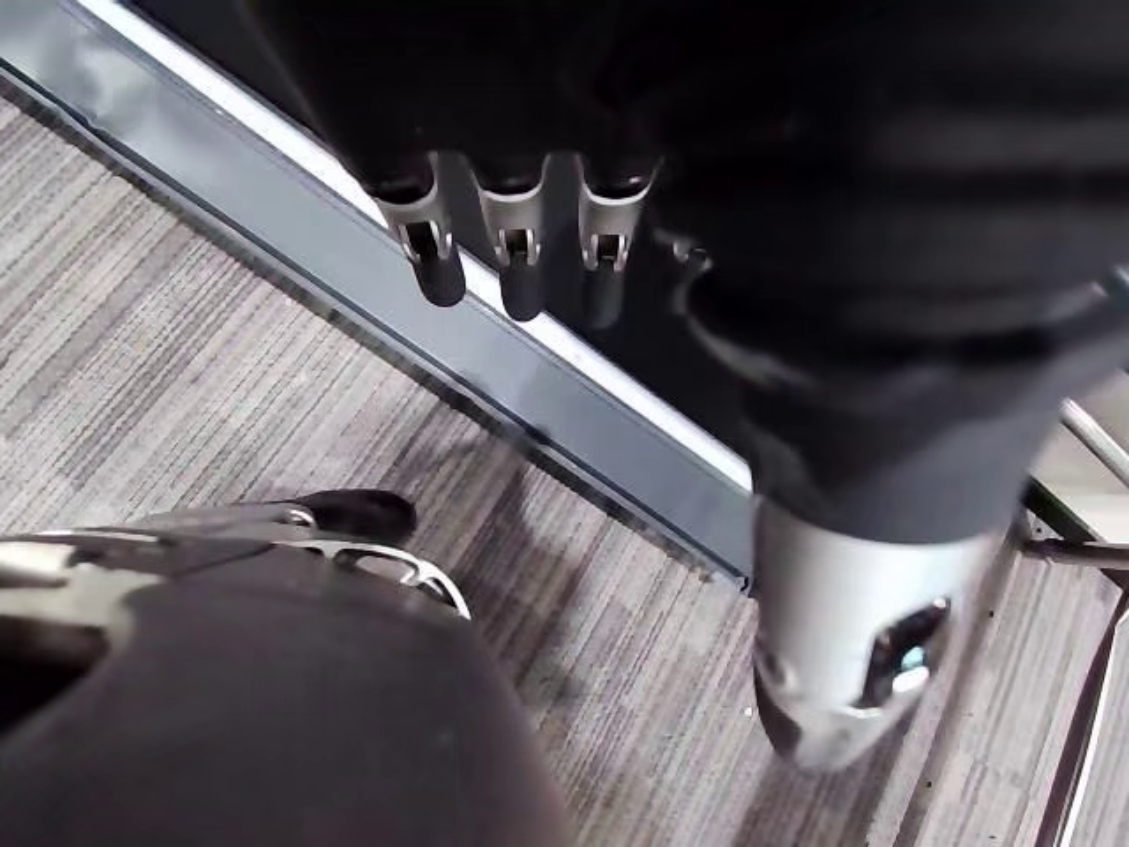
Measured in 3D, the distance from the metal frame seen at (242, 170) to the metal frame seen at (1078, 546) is 104.7 centimetres.
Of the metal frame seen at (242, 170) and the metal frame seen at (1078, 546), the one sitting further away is the metal frame seen at (1078, 546).
